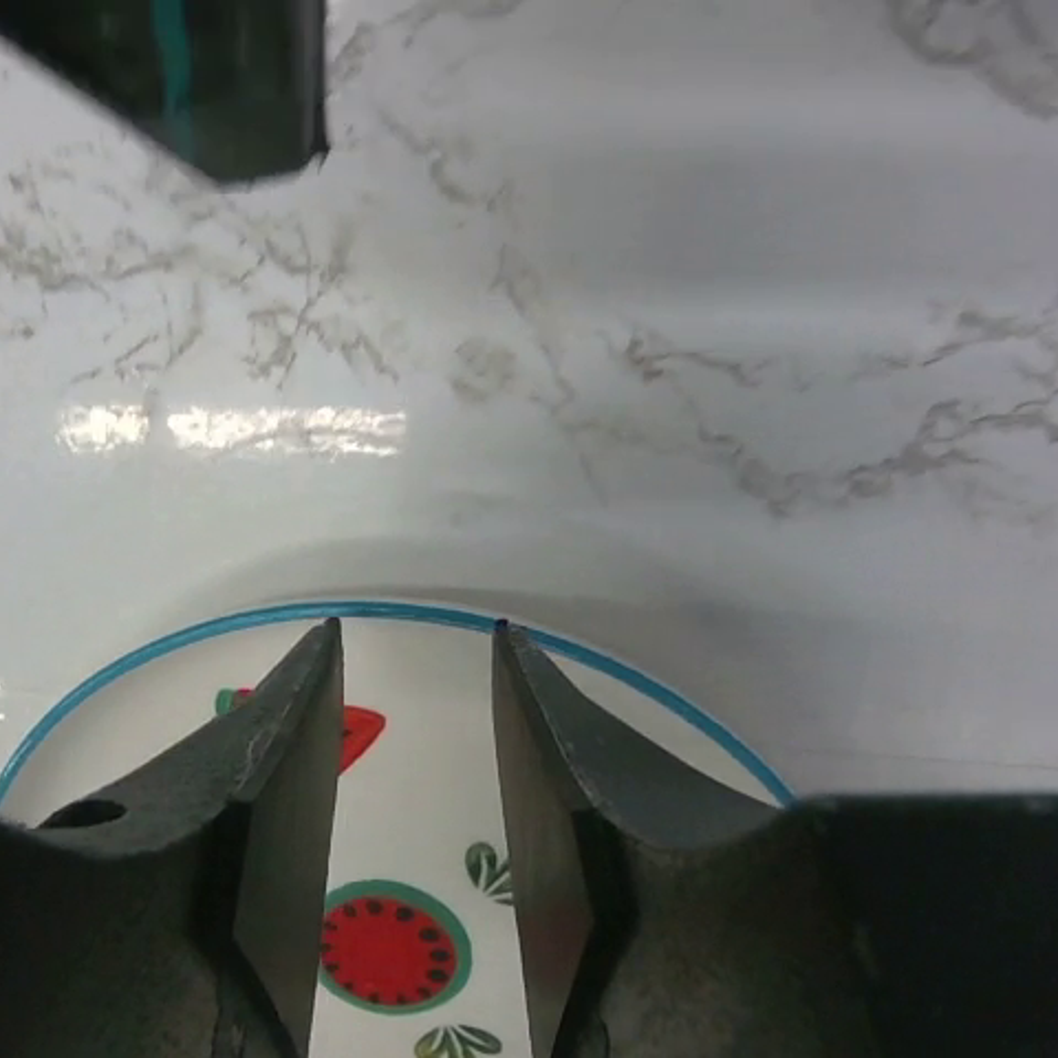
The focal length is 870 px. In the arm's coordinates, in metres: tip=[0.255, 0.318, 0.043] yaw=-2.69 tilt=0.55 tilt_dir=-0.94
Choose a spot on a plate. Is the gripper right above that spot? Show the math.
Plate: at (419, 975)
Spot straight below the gripper: (435, 579)
Error right in the picture ~ -0.004 m
Error up in the picture ~ -0.104 m
Picture right, in the arm's axes = (cos(yaw), sin(yaw)) = (cos(-2.69), sin(-2.69)) = (-0.900, -0.436)
Picture up, in the arm's axes = (-sin(yaw), cos(yaw)) = (0.436, -0.900)
Move = error right * picture right + error up * picture up = -0.004 * (-0.900, -0.436) + (-0.104) * (0.436, -0.900) = (-0.042, 0.095) m
New position = tip + move = (0.255, 0.318) + (-0.042, 0.095) = (0.213, 0.413) m
Length of the move = sqrt((-0.042)**2 + 0.095**2) = 0.104 m
Lined up (within 0.02 m)? 0.104 >= 0.02, so no
